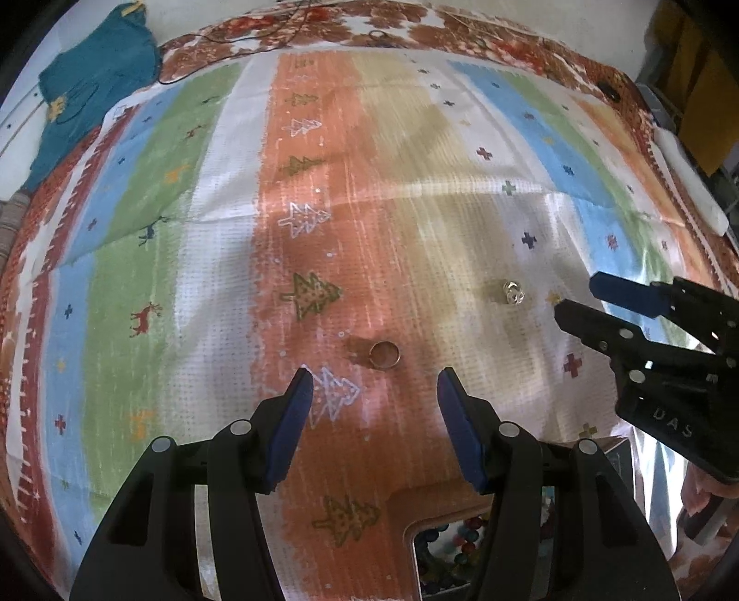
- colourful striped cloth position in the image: <221, 194>
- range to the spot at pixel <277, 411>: 89 millimeters.
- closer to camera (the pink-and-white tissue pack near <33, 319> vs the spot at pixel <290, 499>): Not visible.
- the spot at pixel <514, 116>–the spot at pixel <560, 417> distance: 393 millimeters.
